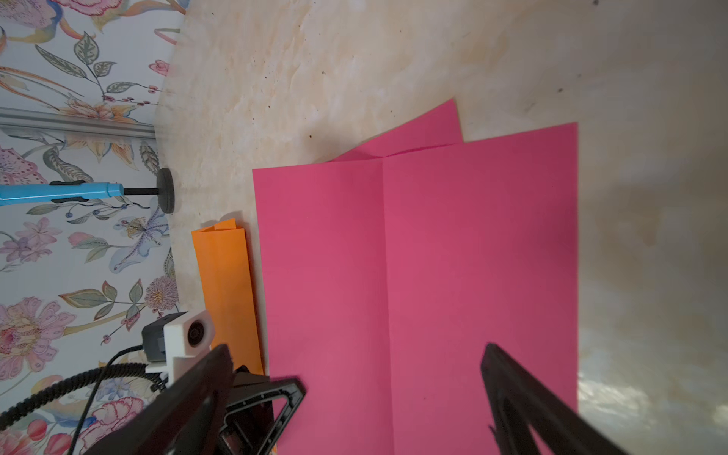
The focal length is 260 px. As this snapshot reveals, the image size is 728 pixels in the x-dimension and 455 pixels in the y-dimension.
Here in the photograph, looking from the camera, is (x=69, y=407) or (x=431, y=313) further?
(x=69, y=407)

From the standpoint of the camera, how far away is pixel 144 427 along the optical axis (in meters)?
0.061

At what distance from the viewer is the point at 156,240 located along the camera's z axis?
74.9cm

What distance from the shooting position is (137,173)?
2.457 feet

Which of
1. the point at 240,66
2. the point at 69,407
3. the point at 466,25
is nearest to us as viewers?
the point at 466,25

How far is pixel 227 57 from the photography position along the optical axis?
1.180 ft

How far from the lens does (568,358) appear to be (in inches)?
4.84

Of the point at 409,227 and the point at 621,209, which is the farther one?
the point at 409,227

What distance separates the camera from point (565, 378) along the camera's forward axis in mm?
124

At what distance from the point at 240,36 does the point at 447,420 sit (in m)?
0.432

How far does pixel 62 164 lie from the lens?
64.7cm

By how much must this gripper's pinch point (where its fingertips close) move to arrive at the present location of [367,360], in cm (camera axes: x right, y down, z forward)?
(0.8, 5.1, 10.0)

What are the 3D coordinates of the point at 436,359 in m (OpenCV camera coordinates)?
(0.054, 0.086, 0.167)

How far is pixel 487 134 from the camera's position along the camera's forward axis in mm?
140

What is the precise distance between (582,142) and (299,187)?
0.526 ft

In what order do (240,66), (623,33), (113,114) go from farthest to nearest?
1. (113,114)
2. (240,66)
3. (623,33)

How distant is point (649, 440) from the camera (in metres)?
0.107

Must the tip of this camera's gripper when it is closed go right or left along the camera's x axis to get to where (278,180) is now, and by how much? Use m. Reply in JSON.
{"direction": "left", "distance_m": 0.058}

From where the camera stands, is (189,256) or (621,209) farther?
(189,256)

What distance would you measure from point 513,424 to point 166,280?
907 millimetres

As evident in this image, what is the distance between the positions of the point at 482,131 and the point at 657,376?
0.406ft

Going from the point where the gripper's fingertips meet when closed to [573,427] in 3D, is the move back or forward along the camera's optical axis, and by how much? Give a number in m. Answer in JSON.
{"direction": "back", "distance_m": 0.036}

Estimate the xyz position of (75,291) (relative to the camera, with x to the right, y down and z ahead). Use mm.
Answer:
(-686, 168, 622)

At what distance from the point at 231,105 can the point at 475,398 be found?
1.349ft

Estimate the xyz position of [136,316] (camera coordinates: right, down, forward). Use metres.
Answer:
(-0.593, 0.249, 0.688)

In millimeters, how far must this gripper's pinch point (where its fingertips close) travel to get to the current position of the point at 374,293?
95

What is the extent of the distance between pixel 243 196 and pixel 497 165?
325mm
